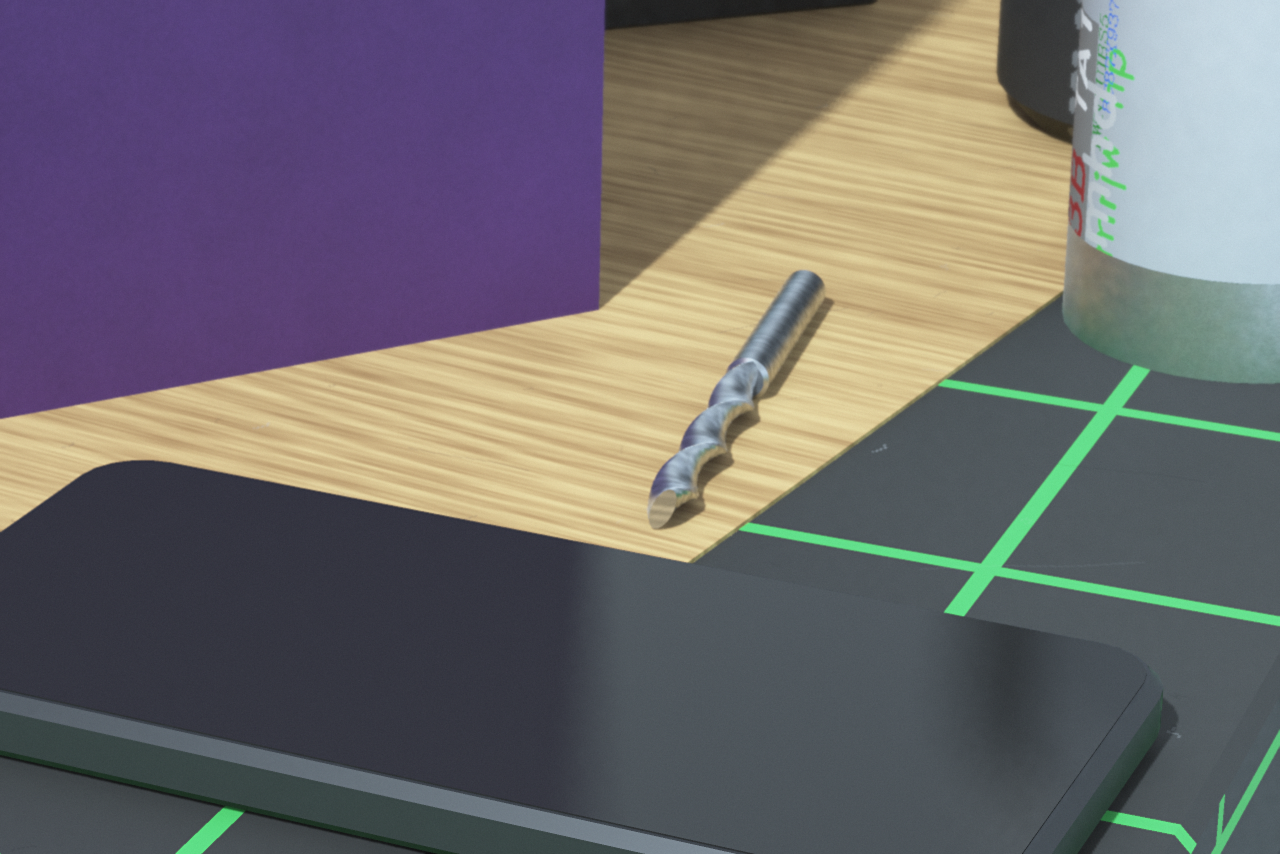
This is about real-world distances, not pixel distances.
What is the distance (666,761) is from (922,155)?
0.236 m

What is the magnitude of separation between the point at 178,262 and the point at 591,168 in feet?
0.212

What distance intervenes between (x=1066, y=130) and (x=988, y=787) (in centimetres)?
24.1

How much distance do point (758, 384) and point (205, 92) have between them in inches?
3.36

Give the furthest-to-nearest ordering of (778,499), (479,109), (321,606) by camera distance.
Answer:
1. (479,109)
2. (778,499)
3. (321,606)

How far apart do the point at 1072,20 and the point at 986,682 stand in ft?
0.698

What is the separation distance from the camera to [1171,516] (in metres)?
0.536

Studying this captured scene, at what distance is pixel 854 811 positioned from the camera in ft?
1.444

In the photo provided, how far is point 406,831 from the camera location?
445 mm

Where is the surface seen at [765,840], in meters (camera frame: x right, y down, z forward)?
(0.013, 0.044, 0.434)

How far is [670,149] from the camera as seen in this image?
66.7cm

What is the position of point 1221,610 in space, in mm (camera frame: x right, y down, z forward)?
(72, 23, 510)

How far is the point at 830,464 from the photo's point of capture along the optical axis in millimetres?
550

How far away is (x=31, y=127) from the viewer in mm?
544

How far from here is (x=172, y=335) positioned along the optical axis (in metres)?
0.565

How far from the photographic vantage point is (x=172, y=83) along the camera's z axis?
1.810ft

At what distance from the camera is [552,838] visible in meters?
0.438

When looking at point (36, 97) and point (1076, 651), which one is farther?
point (36, 97)

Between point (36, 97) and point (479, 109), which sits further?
point (479, 109)

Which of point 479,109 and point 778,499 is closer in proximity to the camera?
point 778,499

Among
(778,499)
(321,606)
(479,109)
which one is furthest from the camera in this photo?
(479,109)

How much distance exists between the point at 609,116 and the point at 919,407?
0.131 metres

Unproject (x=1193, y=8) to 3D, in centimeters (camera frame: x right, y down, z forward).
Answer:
(7.6, -5.7, 56.2)
